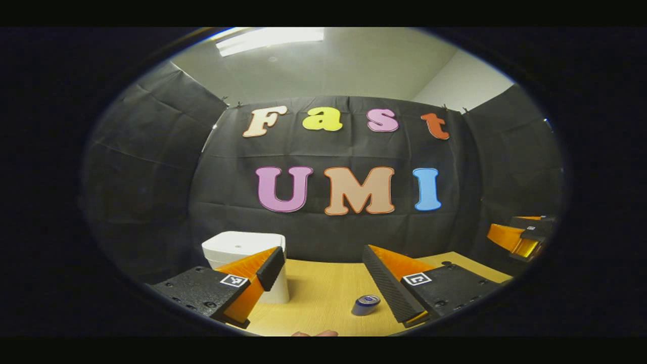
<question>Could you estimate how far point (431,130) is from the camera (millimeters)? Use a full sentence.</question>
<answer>Point (431,130) lies at roughly 772 mm from the camera.</answer>
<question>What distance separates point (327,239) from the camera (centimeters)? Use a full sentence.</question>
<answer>Point (327,239) is at a depth of 74.0 cm.</answer>
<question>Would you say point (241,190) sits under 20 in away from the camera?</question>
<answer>no</answer>
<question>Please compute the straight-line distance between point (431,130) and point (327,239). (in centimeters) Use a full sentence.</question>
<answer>The actual distance between point (431,130) and point (327,239) is close to 95.5 cm.</answer>
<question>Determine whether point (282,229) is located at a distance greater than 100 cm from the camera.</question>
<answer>no</answer>
